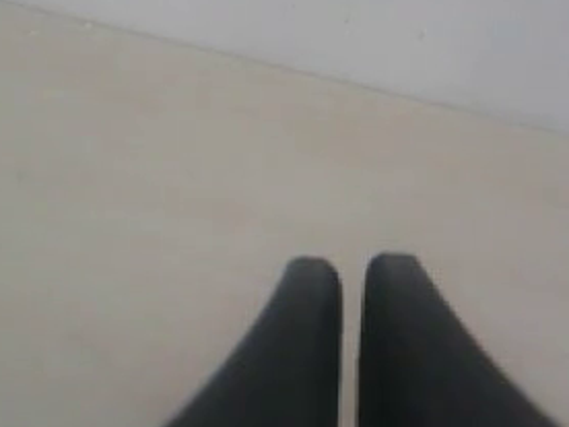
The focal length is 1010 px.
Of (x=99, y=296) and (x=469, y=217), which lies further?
(x=469, y=217)

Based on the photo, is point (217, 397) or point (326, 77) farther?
point (326, 77)

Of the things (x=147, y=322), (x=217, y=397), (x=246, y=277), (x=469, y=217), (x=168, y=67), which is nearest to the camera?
(x=217, y=397)

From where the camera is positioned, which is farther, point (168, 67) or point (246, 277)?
point (168, 67)

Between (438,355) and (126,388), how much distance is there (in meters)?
0.343

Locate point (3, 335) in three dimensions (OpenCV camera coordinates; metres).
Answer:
(-0.114, 0.048, 0.431)

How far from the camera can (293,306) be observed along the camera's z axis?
0.337 feet

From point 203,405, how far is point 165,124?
20.76 inches

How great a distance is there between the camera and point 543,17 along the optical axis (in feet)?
2.195

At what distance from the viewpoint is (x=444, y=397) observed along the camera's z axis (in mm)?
85

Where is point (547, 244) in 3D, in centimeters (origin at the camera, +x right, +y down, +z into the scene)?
(15.5, 1.8, 59.3)

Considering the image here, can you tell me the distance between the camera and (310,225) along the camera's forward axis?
55.0 cm

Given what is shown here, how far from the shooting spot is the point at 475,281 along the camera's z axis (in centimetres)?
54.2

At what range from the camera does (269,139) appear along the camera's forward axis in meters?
0.619

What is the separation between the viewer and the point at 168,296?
47.4 cm

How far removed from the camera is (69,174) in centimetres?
53.7

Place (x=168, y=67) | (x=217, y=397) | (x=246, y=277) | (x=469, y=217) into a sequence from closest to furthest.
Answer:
(x=217, y=397) → (x=246, y=277) → (x=469, y=217) → (x=168, y=67)

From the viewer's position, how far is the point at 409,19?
0.675 m

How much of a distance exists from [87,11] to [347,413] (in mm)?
607

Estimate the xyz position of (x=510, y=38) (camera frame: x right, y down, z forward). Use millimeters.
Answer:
(155, -120, 680)

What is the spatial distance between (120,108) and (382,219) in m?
0.170

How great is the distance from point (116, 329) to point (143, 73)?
246 millimetres

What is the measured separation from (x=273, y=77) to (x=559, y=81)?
0.663 ft
